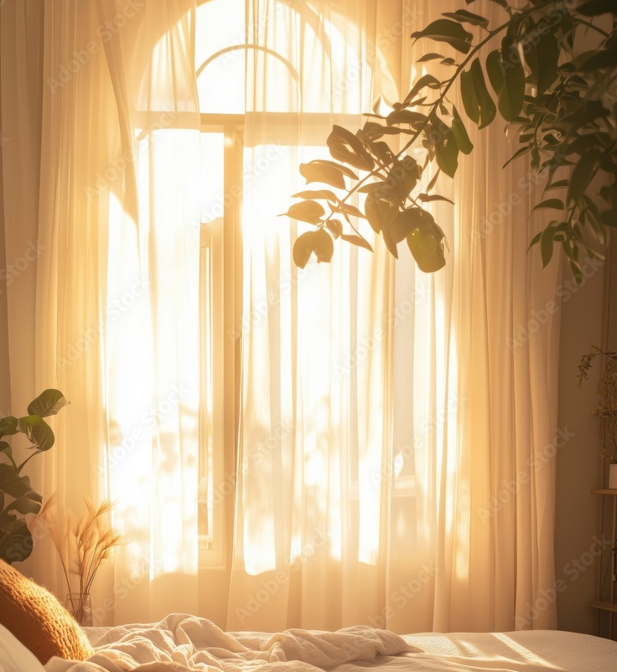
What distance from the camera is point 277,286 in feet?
12.1

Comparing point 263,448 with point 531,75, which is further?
point 263,448

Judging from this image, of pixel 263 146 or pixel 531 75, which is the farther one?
pixel 263 146

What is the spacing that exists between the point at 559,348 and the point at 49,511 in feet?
7.54

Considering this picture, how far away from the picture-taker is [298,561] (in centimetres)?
365

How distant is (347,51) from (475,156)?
2.39ft

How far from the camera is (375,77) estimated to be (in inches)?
148

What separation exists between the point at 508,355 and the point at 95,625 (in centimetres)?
208

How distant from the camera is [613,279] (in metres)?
3.94

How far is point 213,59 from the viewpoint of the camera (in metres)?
3.92

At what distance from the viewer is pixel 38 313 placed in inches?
139

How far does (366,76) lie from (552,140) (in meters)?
2.90

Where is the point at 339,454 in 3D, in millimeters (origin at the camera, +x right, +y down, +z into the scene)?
(132, 498, 3641)

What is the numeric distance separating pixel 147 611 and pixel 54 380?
40.2 inches

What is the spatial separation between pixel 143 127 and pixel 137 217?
1.29 ft

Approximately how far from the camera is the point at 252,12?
12.2ft

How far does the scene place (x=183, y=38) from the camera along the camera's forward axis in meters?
3.69

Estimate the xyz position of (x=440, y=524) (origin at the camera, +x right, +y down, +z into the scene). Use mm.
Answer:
(553, 793, 3652)

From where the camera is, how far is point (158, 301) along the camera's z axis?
363cm

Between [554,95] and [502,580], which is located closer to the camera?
[554,95]

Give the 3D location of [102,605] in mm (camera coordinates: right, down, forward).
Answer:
(-845, 1106, 3531)
